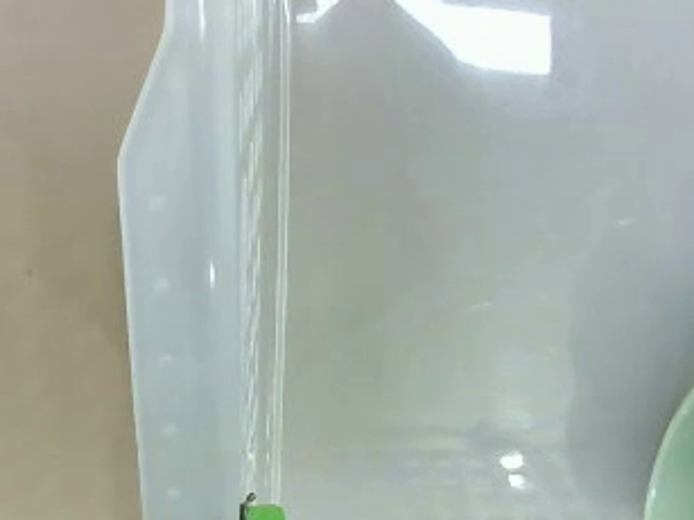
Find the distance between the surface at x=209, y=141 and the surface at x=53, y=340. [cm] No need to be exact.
13
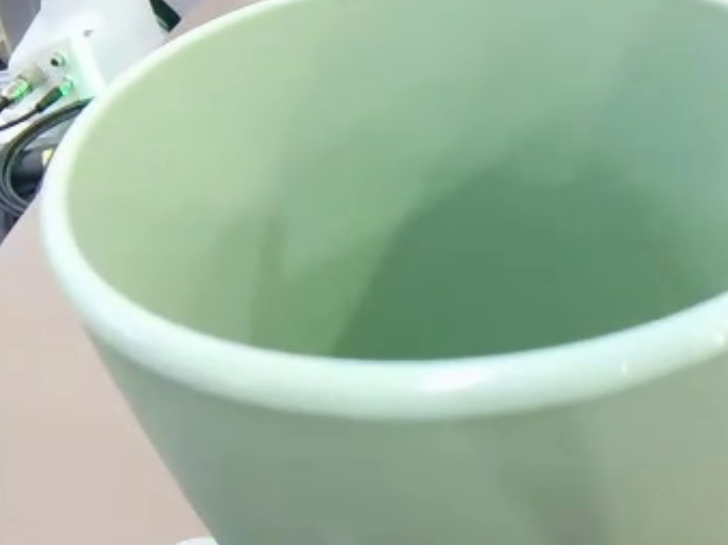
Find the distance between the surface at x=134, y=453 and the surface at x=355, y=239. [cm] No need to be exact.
17
